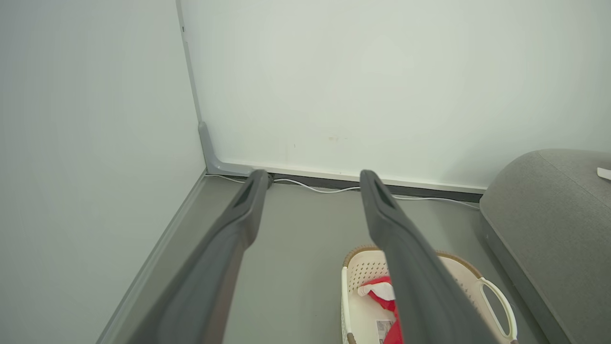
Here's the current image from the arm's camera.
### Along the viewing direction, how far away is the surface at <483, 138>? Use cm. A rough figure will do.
I'd estimate 67 centimetres.

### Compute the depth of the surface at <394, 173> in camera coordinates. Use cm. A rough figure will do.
76 centimetres from the camera.

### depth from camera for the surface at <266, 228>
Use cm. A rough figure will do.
Estimated at 64 centimetres.

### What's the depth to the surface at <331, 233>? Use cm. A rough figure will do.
Looks like 64 centimetres.

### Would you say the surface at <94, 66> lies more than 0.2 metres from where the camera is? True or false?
true

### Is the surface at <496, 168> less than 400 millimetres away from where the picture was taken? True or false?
false

